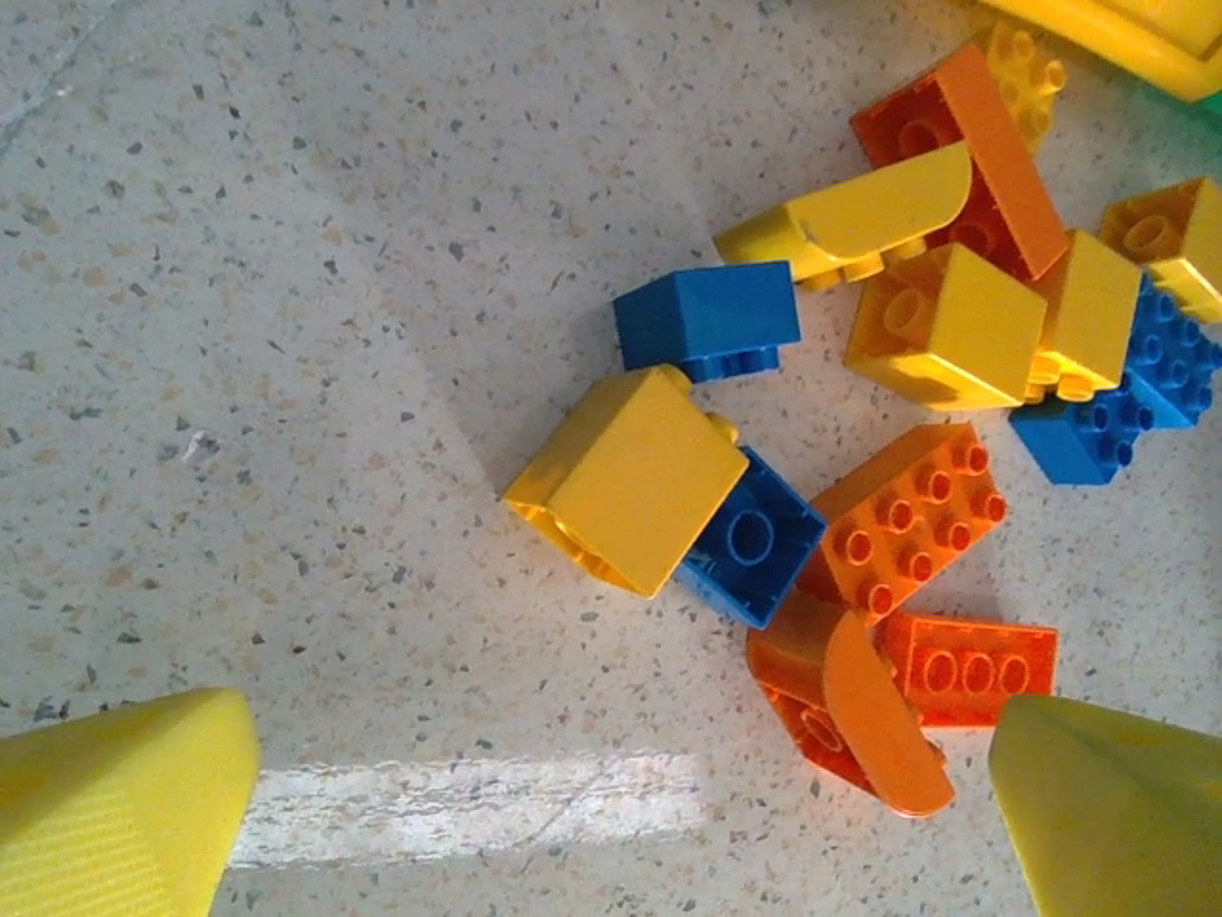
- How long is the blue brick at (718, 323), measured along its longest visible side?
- about 0.04 m
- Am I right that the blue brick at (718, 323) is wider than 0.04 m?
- no
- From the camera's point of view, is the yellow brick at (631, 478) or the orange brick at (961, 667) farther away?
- the orange brick
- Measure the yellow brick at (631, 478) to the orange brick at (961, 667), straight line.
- about 0.13 m
